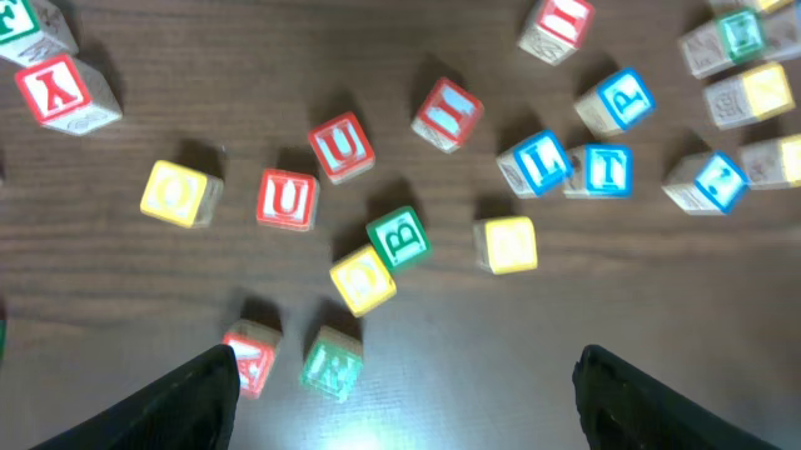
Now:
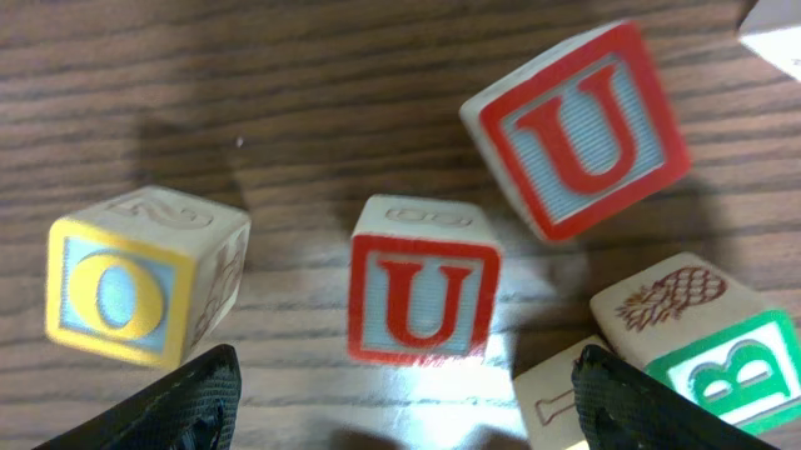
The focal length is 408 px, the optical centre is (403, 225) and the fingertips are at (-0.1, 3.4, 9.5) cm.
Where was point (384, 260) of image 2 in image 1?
[274, 178]
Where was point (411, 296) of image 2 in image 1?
[282, 194]
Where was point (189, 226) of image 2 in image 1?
[202, 174]
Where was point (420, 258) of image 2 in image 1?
[286, 178]
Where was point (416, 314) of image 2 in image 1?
[284, 201]
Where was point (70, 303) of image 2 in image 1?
[153, 195]
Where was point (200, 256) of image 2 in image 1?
[208, 179]
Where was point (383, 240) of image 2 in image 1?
[274, 171]
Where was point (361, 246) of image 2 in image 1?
[266, 174]
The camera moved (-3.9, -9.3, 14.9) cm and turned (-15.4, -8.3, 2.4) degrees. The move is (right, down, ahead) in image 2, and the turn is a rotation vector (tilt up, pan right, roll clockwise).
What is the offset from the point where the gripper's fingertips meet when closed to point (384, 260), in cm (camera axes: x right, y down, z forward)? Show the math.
Same point in image 1: (274, 178)
Lens distortion: small
Corrected for the turn = (274, 178) rotated by (15.4, 8.3, -2.4) degrees = (326, 69)
Parallax in y = 69 - 260 = -191 px
Pixels from centre = 69 - 225 = -156 px
Depth = (focal length * move down - pixels from centre * move ahead) / parallax = (408 * (-9.3) - (-156) * 14.9) / (-191) = (-3794.4 - (-2324.4)) / (-191) = -1470 / (-191) = 7.7 cm
Right of the camera = (x - centre x) * depth / focal length = (384 - 403) * 7.7 / 408 = -0.4 cm
Down from the camera = (y - centre y) * depth / focal length = (260 - 225) * 7.7 / 408 = 0.7 cm
Offset = (right, down, depth) - fingertips = (-0.4, 0.7, 7.7) - (-0.1, 3.4, 9.5) = (-0.3, -2.7, -1.8) cm
Is that point where the fingertips would close? no
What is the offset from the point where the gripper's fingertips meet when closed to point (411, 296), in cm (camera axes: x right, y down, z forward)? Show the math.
Same point in image 1: (282, 194)
Lens distortion: small
Corrected for the turn = (282, 194) rotated by (15.4, 8.3, -2.4) degrees = (336, 86)
Parallax in y = 86 - 296 = -210 px
Pixels from centre = 86 - 225 = -139 px
Depth = (focal length * move down - pixels from centre * move ahead) / parallax = (408 * (-9.3) - (-139) * 14.9) / (-210) = (-3794.4 - (-2071.1)) / (-210) = -1723.3 / (-210) = 8.2 cm
Right of the camera = (x - centre x) * depth / focal length = (411 - 403) * 8.2 / 408 = 0.2 cm
Down from the camera = (y - centre y) * depth / focal length = (296 - 225) * 8.2 / 408 = 1.4 cm
Offset = (right, down, depth) - fingertips = (0.2, 1.4, 8.2) - (-0.1, 3.4, 9.5) = (0.3, -2.0, -1.3) cm
Is that point where the fingertips would close? no
